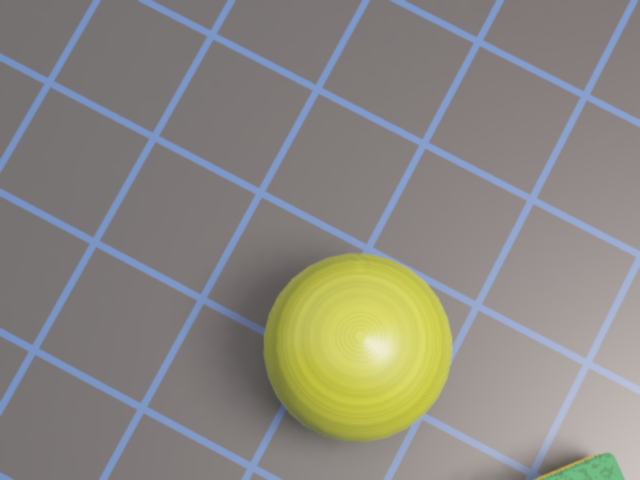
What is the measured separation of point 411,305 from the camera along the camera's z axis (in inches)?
21.75

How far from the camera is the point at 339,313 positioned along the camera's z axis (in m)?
0.55

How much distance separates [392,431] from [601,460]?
0.266 feet

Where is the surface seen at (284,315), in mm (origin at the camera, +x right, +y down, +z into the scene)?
(-13, 28, 558)

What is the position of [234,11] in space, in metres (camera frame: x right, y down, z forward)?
(-0.036, -0.096, 0.638)

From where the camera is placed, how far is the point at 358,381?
0.54 meters

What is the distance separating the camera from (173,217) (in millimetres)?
623

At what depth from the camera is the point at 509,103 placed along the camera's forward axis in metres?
0.63

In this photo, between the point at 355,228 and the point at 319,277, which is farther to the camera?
the point at 355,228

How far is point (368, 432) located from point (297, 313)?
0.05 meters

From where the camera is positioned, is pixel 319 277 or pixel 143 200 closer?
pixel 319 277

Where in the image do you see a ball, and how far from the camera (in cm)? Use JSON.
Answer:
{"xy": [357, 347], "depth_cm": 54.2}

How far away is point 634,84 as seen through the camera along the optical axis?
2.081 ft

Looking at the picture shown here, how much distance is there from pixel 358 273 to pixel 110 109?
0.14 metres

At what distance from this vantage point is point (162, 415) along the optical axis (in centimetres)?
60.8

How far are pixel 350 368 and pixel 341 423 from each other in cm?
2.4

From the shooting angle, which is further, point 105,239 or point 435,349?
point 105,239

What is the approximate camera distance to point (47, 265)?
2.029 ft
